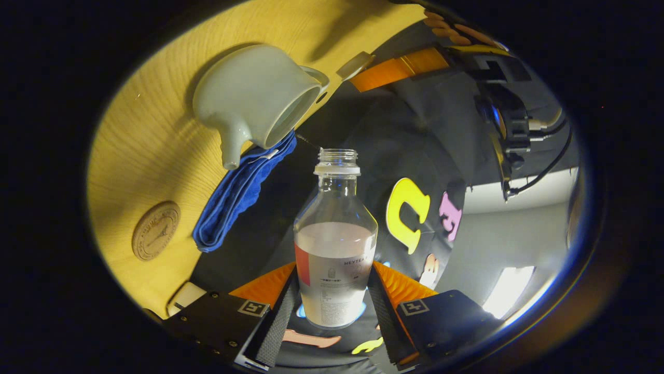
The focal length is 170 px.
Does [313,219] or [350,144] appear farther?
[350,144]

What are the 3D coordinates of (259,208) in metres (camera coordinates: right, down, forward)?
(-0.210, 0.055, 0.438)

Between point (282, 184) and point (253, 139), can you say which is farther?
point (282, 184)

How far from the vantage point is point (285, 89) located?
62 millimetres

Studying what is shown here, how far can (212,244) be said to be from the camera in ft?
0.663

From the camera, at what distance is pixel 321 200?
0.344 ft

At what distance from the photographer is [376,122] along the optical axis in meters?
0.568

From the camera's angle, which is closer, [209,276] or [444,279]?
[209,276]

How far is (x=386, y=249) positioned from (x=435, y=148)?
563 mm

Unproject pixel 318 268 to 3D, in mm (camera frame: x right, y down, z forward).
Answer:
(-9, 54, 92)

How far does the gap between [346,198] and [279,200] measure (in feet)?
1.322

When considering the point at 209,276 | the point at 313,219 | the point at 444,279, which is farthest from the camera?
the point at 444,279

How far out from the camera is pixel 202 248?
0.620 feet

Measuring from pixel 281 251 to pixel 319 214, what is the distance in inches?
15.85

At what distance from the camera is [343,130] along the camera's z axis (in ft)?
1.836

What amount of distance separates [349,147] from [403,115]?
292mm

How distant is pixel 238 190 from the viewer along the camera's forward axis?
0.750 ft

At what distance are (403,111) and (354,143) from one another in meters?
0.275

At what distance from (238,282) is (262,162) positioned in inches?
15.44

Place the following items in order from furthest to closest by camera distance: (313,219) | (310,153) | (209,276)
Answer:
(310,153) → (209,276) → (313,219)

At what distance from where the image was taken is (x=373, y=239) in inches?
3.96

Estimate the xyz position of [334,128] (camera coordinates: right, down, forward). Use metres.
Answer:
(0.005, -0.256, 0.554)

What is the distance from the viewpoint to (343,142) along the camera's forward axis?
57.1 cm
